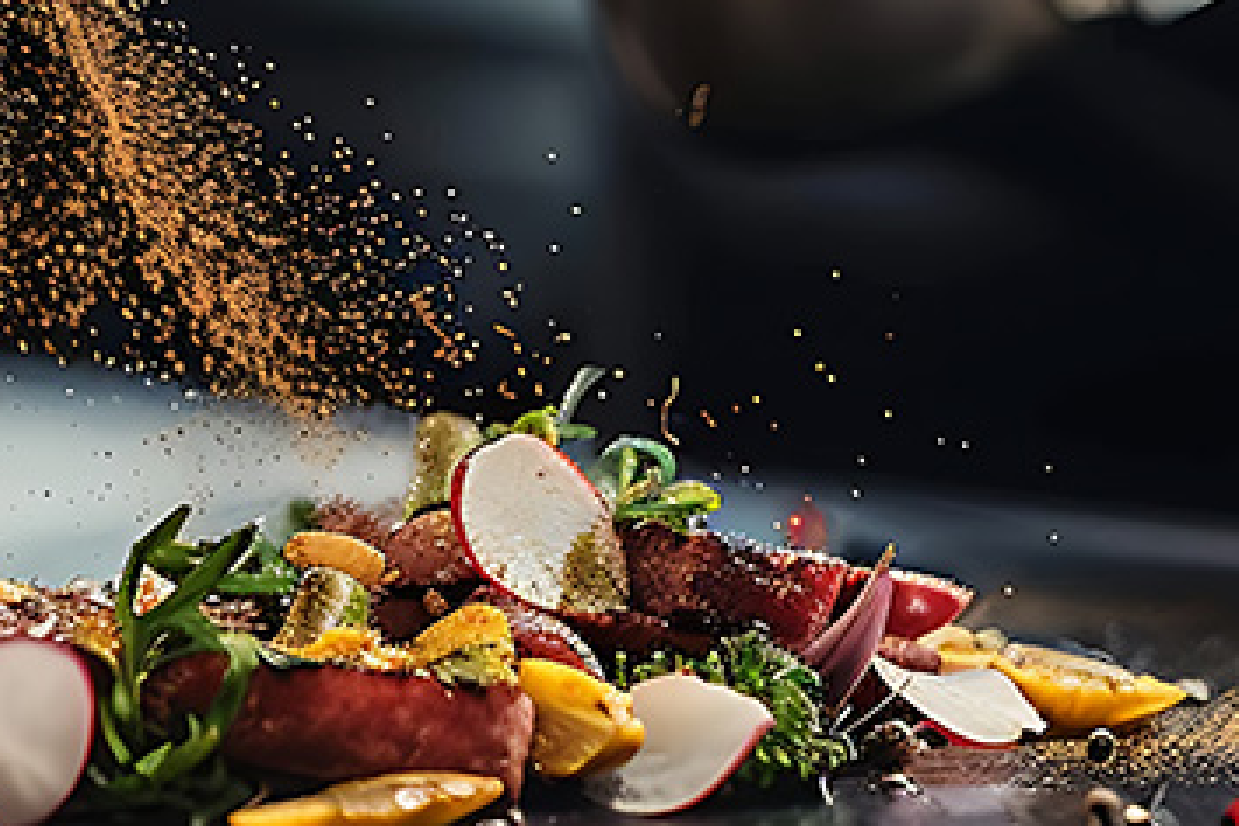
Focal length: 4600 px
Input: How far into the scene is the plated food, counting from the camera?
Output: It's roughly 66.1 centimeters from the lens.
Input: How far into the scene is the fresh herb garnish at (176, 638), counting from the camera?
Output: It's roughly 67.3 centimeters from the lens.
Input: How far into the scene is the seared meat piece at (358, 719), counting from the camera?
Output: It's roughly 65.7 centimeters from the lens.
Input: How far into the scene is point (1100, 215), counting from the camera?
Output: It's roughly 94.6 centimeters from the lens.
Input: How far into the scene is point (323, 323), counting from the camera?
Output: It's roughly 74.7 centimeters from the lens.
